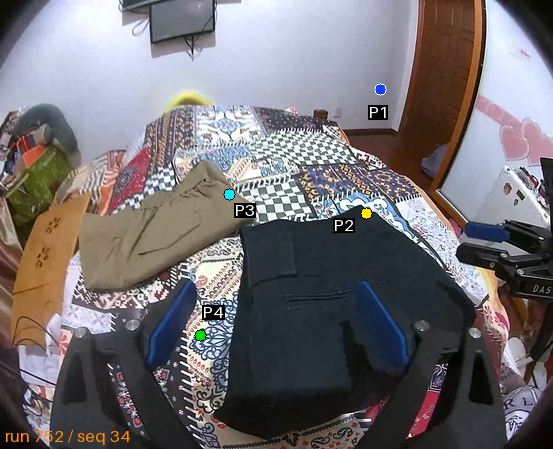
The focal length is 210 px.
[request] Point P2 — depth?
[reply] Close to 27.5 cm.
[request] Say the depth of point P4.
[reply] That's 18.9 cm.
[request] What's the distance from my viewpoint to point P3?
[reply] It's about 32.8 cm away.
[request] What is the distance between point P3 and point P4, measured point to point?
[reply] That's roughly 21.3 cm.
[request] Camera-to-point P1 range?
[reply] About 161.0 cm.
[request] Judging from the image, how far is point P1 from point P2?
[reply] Estimated: 206.3 cm.
